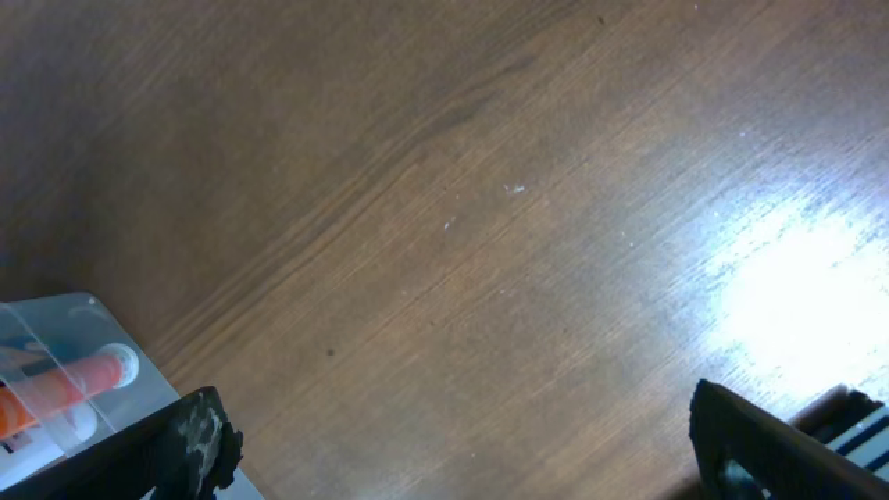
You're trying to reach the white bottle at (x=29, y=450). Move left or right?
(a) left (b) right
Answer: (a) left
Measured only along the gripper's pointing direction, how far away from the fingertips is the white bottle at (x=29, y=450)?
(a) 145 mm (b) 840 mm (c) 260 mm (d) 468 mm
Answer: (a) 145 mm
